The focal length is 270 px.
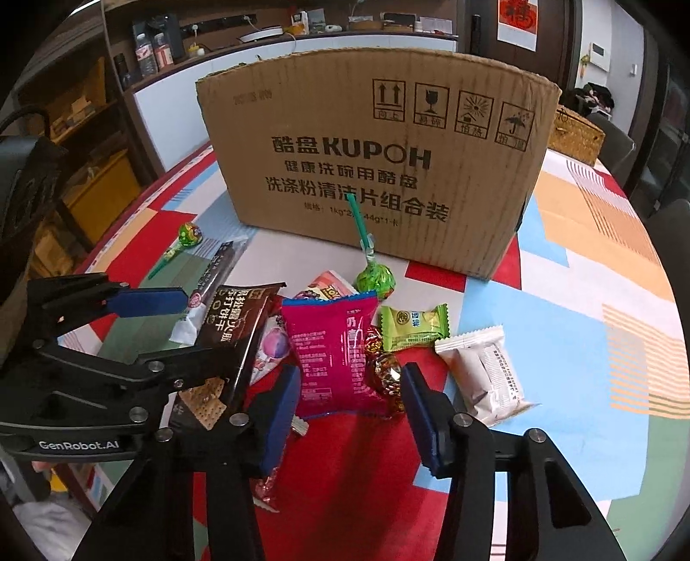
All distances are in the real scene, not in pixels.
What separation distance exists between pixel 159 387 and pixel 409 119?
0.534 ft

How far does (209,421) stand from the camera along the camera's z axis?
4.83 inches

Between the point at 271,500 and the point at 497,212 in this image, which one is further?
the point at 497,212

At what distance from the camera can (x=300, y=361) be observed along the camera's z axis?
130 mm

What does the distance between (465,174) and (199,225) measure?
0.872 feet

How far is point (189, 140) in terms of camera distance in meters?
0.789

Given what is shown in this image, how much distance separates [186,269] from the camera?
0.721ft

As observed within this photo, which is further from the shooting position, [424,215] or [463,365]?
[424,215]

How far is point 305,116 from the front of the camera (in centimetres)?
12.6

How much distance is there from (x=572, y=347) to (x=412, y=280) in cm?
14.1

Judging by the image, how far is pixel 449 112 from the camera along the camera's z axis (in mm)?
97

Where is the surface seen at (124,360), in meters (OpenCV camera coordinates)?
(-0.198, 0.056, 0.168)

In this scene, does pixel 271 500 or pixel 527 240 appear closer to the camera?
pixel 271 500

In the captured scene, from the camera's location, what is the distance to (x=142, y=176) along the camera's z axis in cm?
79.3

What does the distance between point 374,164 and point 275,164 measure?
72 mm

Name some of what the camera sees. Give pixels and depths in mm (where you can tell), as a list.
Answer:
- magenta snack bag [336,354]: 130 mm
- white packet [487,375]: 121 mm
- green candy packet [414,326]: 156 mm
- wicker basket [578,136]
- gold-red candy [388,371]: 136 mm

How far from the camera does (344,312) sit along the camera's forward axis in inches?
5.59

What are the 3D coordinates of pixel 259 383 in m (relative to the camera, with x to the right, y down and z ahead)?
(-0.055, 0.054, 0.153)
